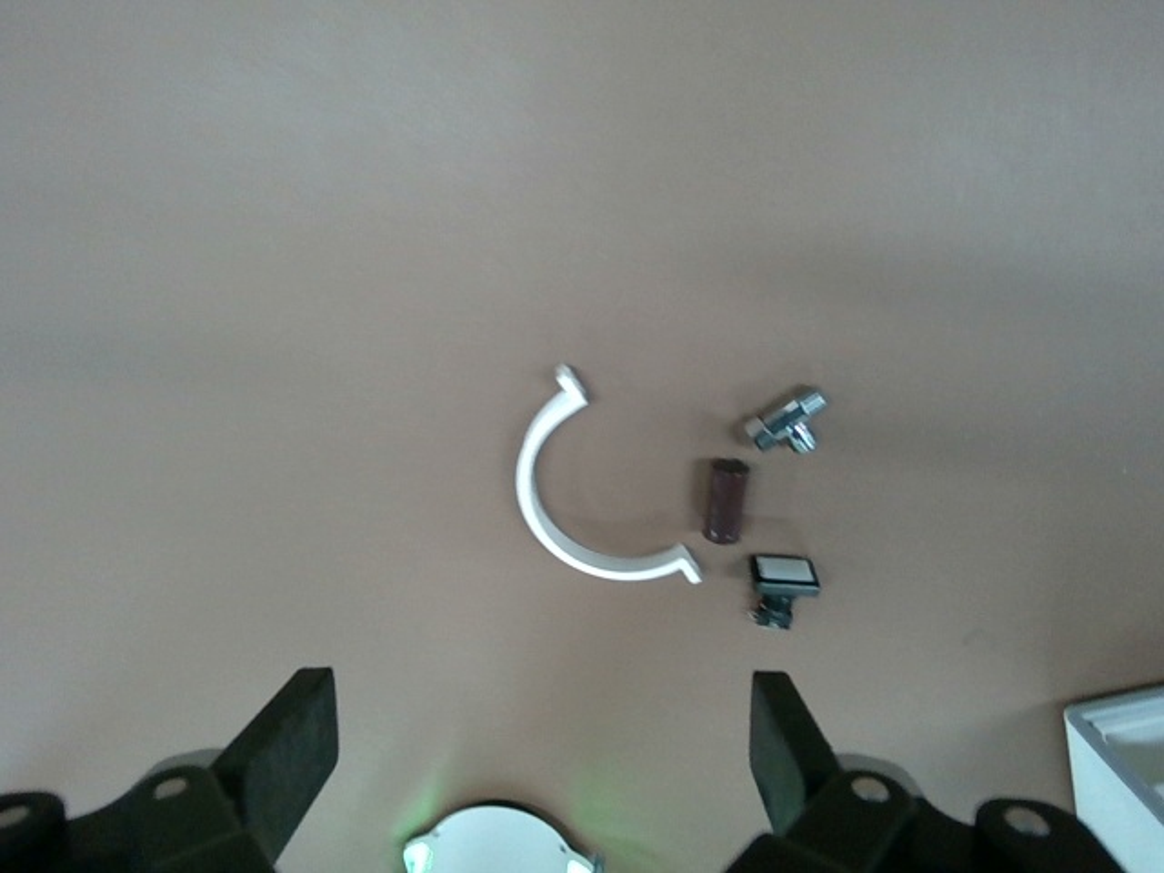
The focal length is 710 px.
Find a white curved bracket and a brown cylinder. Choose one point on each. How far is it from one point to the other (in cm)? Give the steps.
White curved bracket: at (668, 562), depth ≈ 55.4 cm
Brown cylinder: at (730, 471), depth ≈ 52.1 cm
Gap across the image ≈ 8.4 cm
Depth gap = 55.4 - 52.1 = 3.3 cm
Distance = √(gap across the image² + depth gap²) = √(8.4² + 3.3²) = 9.0 cm
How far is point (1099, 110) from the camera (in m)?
0.445
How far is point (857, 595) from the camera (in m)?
0.582
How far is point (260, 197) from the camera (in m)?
0.488
